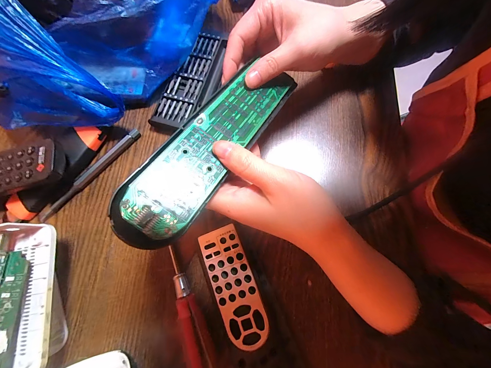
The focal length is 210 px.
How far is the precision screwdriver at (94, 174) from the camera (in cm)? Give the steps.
Edge pixels: (38, 221), (138, 130)
Real size parallel to the image plane: about 15.5 cm
Size in the image = sqrt((138 - 38)^2 + (221 - 130)^2) = 135 px
Depth = focal length * real size / size in the image = 210 * 15.5 / 135 = 24.1 cm
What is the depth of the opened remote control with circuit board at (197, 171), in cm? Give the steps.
Edge pixels: (120, 240), (287, 74)
Real size parallel to the image plane: about 17.5 cm
Size in the image = sqrt((287 - 120)^2 + (240 - 74)^2) = 235 px
Depth = focal length * real size / size in the image = 210 * 17.5 / 235 = 15.6 cm
